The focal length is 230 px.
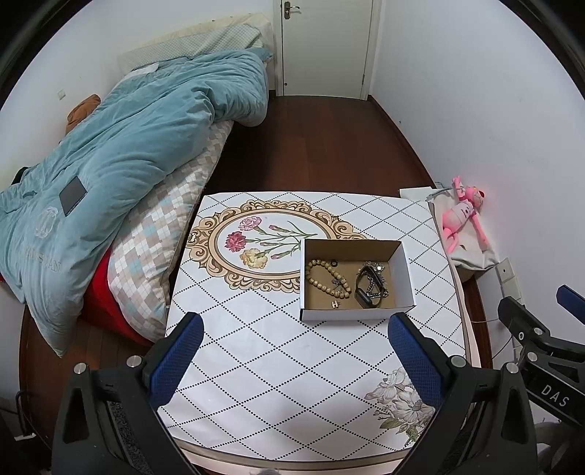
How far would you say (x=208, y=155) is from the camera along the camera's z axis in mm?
613

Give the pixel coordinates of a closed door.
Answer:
(325, 48)

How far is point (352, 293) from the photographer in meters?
0.379

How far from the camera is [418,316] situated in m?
0.354

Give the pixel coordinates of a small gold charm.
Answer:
[335, 304]

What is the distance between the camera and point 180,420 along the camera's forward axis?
25.3 centimetres

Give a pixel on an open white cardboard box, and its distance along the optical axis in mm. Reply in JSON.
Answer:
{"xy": [357, 314], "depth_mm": 322}

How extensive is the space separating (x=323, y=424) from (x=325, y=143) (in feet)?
4.779

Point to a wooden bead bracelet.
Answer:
(324, 276)

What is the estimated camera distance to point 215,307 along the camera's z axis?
367mm

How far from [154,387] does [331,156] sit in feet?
4.563

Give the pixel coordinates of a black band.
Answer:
(366, 292)

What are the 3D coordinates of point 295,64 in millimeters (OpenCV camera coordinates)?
(20, -1672, 1560)

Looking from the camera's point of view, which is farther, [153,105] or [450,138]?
[450,138]

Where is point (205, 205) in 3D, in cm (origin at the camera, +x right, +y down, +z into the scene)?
(-20.7, -9.9, 49.3)

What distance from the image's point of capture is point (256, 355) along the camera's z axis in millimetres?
326

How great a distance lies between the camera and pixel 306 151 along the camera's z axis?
4.285ft

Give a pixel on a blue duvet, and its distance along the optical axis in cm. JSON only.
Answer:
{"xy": [110, 154], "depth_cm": 35.1}

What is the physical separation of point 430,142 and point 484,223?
2.040 feet

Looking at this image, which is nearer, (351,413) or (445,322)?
(351,413)

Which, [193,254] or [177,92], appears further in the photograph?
[177,92]

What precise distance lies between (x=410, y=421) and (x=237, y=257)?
1.439ft

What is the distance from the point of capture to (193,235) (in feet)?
1.464
